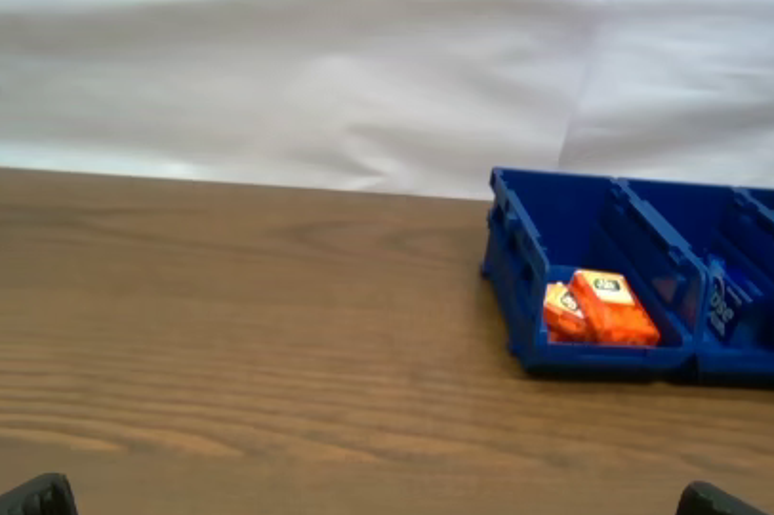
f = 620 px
longest extent of the orange pack at pixel 624,327: 0.053 meters
depth of the white sheet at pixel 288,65: 0.536 meters
the orange pack at pixel 624,327 distance from lens: 0.377 meters
